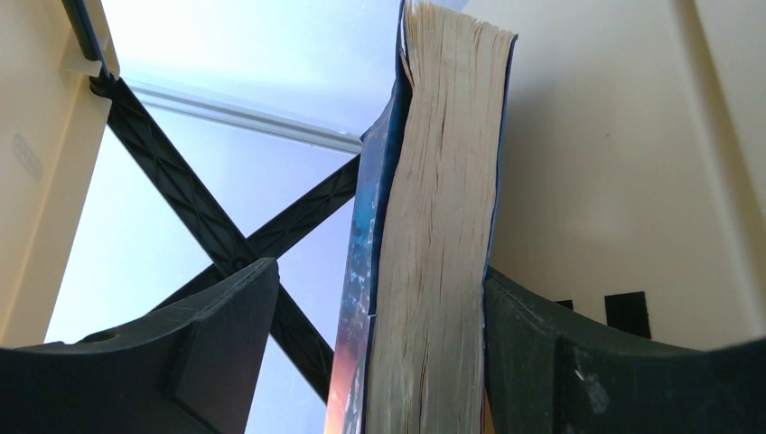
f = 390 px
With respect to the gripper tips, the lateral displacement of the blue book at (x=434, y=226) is 2.1 cm right.
